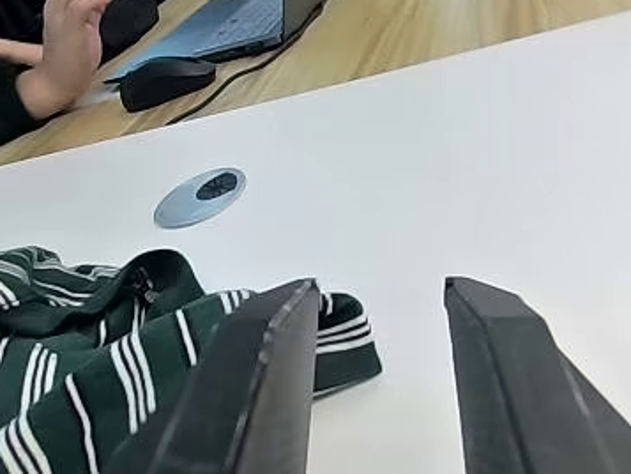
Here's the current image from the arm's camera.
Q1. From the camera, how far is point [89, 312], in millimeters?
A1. The depth is 248 mm.

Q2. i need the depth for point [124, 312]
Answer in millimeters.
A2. It's 247 mm away.

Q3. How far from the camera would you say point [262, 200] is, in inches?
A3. It's about 12.2 in away.

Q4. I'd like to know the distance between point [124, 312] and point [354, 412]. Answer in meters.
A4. roughly 0.126 m

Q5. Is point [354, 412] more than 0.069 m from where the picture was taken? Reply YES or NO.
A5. YES

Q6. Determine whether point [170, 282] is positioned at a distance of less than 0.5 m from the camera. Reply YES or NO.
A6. YES

